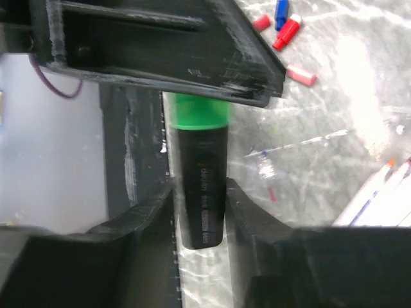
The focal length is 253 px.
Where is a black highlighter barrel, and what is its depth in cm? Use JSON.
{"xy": [200, 193], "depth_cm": 12.4}
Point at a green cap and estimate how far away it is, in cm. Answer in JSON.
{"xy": [200, 109], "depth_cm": 10.8}
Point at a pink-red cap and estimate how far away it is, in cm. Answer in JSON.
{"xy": [301, 75], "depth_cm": 26.7}
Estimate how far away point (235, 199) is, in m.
0.112
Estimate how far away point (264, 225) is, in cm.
7.9
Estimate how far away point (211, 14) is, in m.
0.085
